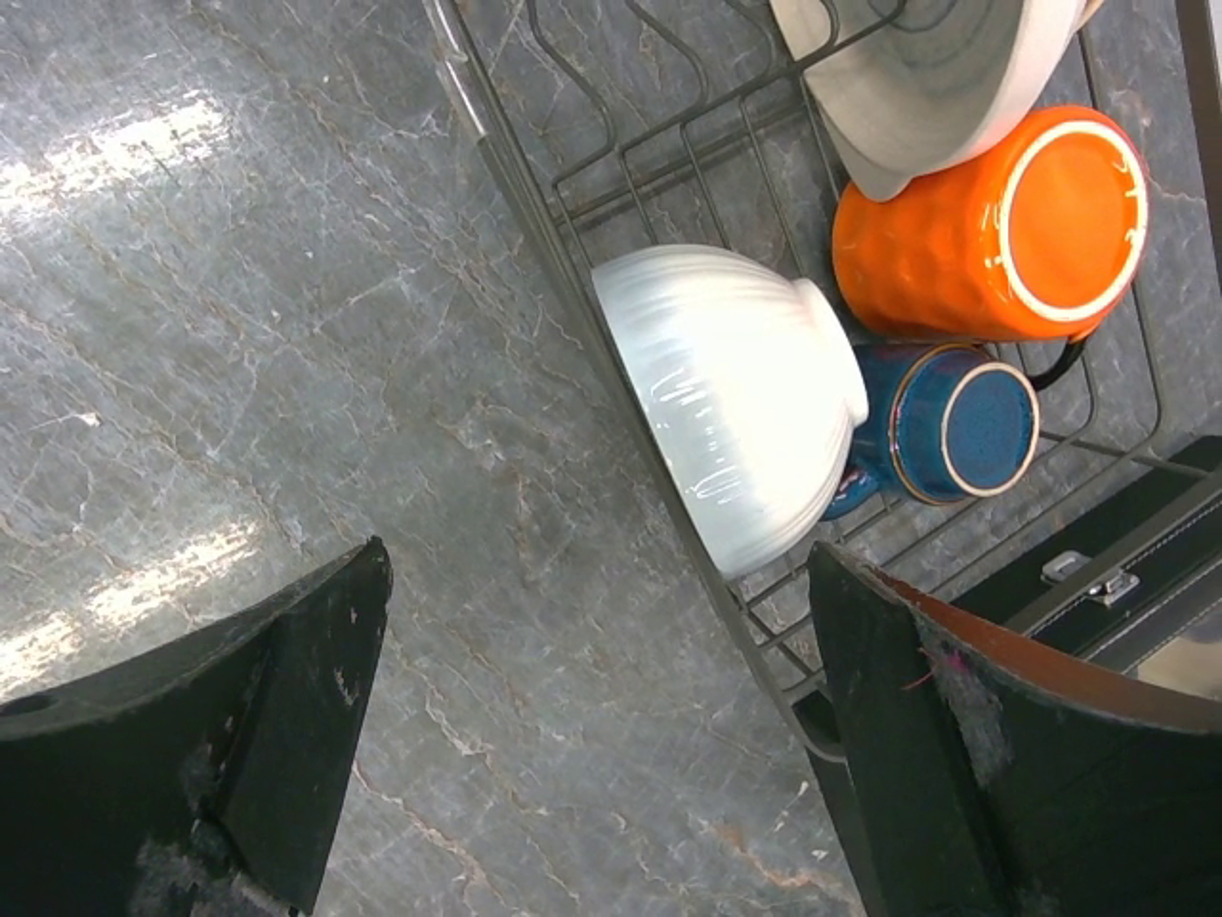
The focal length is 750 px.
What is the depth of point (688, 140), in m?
0.317
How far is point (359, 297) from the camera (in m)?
0.289
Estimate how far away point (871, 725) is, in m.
0.117
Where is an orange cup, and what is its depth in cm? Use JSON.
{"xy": [1016, 243], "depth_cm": 26.0}
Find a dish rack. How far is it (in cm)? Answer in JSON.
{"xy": [608, 167], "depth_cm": 31.2}
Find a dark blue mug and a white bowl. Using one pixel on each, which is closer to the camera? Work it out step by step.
Dark blue mug: at (948, 434), depth ≈ 26.9 cm
White bowl: at (736, 354), depth ≈ 21.5 cm
Comparison: 21.5 < 26.9
Answer: white bowl
